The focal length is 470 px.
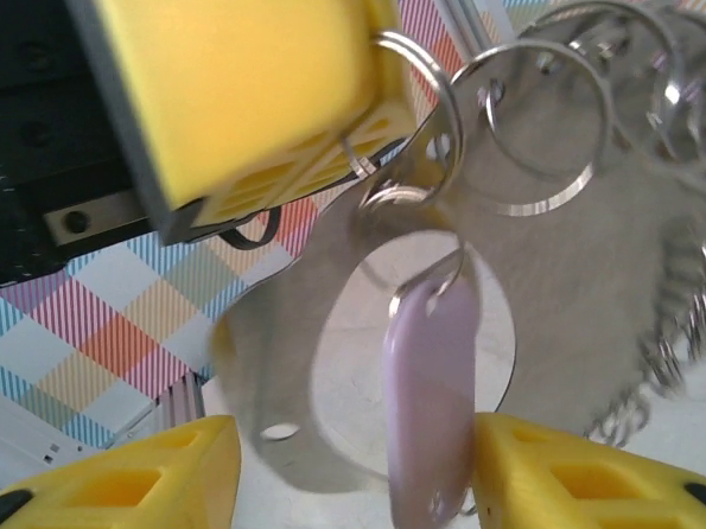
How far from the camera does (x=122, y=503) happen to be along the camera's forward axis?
0.072m

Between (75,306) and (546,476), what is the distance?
2.512ft

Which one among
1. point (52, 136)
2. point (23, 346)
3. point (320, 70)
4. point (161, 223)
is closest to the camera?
point (320, 70)

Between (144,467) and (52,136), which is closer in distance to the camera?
(144,467)

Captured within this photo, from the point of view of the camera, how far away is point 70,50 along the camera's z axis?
103 millimetres

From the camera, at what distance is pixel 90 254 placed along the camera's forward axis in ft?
2.196

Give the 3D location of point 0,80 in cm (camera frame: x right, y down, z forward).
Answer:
(-7.5, -3.9, 9.7)

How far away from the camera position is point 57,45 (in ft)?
0.333

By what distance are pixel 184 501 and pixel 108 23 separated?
66 mm

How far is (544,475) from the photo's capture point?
66mm

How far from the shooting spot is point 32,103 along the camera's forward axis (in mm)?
103

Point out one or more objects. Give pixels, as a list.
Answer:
- keyring [587,285]
- key [431,415]

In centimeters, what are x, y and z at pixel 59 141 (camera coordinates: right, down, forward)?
(-6.9, -2.9, 10.8)

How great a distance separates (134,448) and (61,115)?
7.9 centimetres

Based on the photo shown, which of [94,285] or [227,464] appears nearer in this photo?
[227,464]

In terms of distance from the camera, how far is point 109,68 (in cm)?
7.1

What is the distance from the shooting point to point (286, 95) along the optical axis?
5.9 cm

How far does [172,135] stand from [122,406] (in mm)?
845
